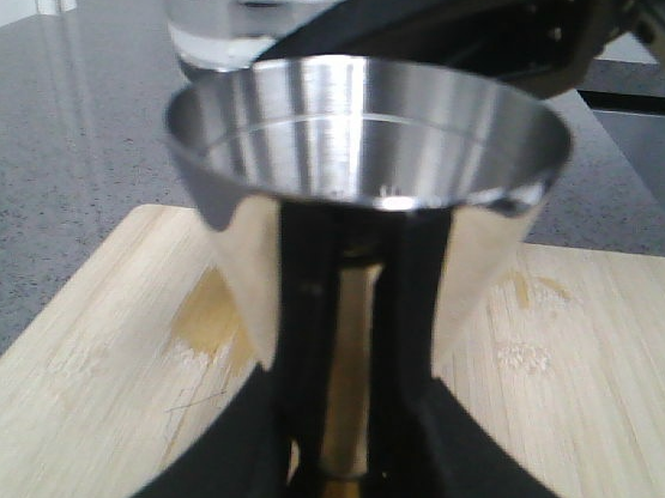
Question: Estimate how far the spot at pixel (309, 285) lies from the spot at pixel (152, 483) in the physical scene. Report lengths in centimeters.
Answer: 3.6 centimeters

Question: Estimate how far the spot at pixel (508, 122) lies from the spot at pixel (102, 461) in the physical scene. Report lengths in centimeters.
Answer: 15.8 centimeters

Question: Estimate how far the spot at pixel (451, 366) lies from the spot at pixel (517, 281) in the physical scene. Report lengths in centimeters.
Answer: 6.7 centimeters

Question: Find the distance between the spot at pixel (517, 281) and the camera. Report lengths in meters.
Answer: 0.264 meters

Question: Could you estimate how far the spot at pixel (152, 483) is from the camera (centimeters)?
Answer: 7.2 centimeters

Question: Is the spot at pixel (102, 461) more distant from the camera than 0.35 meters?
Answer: no

